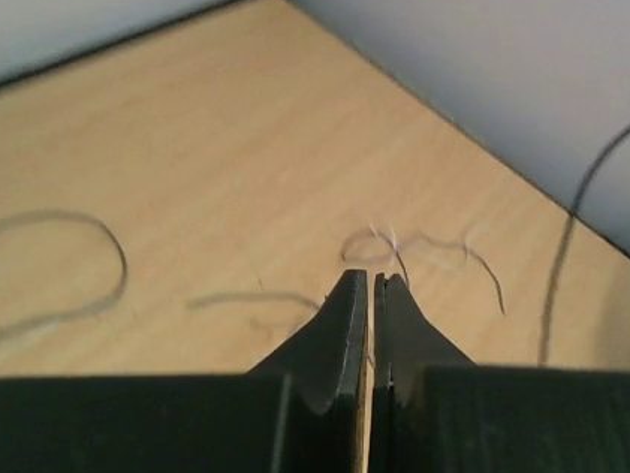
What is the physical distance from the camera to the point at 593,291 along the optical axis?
71.2 cm

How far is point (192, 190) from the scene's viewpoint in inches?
24.17

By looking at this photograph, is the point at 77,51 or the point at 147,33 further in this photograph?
the point at 147,33

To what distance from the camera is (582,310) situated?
0.686 m

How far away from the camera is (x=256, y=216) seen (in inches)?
24.46

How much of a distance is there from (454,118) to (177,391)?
927 millimetres

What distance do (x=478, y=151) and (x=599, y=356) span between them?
32.2cm

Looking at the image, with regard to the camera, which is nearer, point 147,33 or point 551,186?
point 147,33

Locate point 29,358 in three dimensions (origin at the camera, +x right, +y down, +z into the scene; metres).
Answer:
(-0.217, 0.093, 0.469)

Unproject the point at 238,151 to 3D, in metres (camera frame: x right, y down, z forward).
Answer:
(-0.084, -0.096, 0.668)

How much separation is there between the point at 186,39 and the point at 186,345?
0.427 metres

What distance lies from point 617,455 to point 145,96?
2.289 feet

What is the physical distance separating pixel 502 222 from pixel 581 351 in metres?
0.186

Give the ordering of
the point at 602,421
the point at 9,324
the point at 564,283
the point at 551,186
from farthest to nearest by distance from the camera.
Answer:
the point at 551,186 → the point at 564,283 → the point at 9,324 → the point at 602,421

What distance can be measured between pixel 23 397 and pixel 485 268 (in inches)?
26.71

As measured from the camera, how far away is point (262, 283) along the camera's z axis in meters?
0.573

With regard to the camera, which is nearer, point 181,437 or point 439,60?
point 181,437

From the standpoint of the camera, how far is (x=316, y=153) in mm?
707

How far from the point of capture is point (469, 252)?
26.99 inches

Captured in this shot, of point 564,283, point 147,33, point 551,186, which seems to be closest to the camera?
point 564,283

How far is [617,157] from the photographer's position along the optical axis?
78.8 cm

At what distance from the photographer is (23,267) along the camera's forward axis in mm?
511

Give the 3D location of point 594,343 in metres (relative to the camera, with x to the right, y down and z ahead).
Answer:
(0.328, 0.126, 0.660)
